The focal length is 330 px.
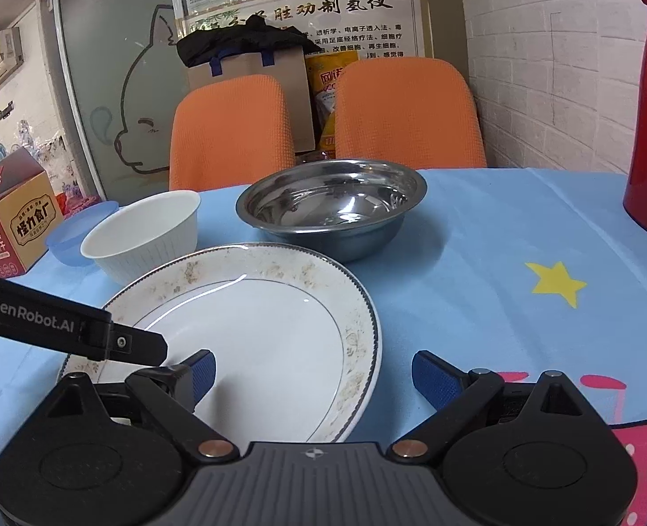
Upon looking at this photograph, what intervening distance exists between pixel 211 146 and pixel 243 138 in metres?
0.096

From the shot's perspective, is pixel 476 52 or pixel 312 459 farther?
pixel 476 52

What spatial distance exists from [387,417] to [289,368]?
0.180 ft

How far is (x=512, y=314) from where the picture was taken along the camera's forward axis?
172 millimetres

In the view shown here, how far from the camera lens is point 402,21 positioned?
944 mm

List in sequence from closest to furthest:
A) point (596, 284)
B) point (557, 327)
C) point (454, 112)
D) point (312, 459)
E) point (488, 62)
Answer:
point (312, 459)
point (557, 327)
point (596, 284)
point (454, 112)
point (488, 62)

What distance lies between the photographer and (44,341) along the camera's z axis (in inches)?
3.17

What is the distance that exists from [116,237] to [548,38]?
2.757 feet

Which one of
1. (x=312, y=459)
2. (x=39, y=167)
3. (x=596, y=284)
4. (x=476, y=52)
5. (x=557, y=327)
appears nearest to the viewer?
(x=312, y=459)

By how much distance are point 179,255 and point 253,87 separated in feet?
2.140

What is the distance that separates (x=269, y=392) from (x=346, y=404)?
0.048 metres

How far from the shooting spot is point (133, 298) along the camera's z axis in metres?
0.195

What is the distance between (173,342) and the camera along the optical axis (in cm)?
18.5

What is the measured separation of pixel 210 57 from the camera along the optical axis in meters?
0.908

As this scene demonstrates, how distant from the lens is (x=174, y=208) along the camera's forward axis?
11.38 inches

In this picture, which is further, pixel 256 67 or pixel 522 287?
pixel 256 67

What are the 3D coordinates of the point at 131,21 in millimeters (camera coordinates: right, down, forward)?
(-831, -1075, 983)

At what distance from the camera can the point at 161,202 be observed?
0.292m

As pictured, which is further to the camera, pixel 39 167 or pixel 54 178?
pixel 54 178

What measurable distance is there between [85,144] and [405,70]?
5.130 feet

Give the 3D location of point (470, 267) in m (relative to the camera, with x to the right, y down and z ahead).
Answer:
(0.102, 0.002, 0.215)

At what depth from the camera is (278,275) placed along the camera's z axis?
20.6cm

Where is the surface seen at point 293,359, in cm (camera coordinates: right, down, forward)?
(-1.5, 5.0, 16.5)
